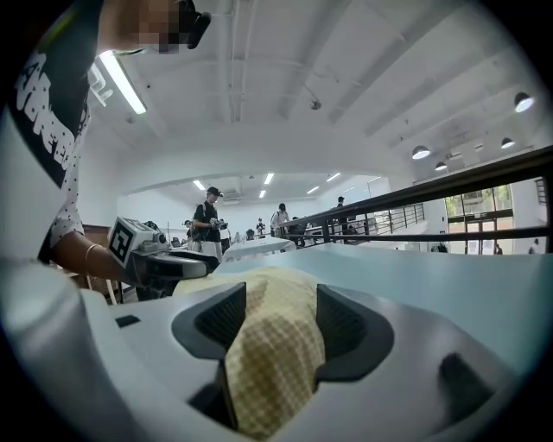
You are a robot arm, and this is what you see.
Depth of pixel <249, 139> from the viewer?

8.7 ft

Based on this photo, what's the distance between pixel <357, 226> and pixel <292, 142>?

11.0 ft

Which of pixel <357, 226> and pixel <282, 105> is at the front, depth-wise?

pixel <282, 105>

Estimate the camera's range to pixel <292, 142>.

9.6 ft

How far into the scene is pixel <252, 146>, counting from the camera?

8.8 ft

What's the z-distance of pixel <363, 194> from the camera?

16.7 ft

